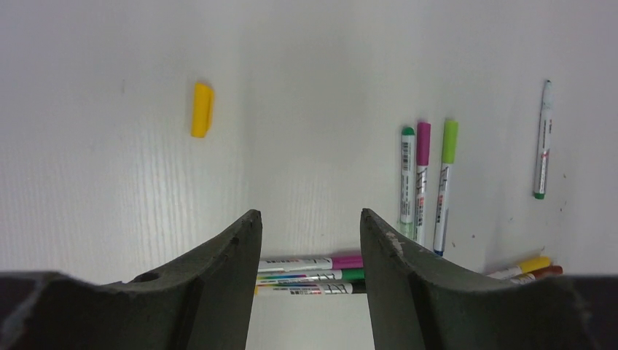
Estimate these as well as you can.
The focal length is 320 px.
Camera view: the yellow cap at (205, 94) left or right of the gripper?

left

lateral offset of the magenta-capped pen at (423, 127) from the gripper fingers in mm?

107 right

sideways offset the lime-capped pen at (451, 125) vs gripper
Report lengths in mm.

137 right

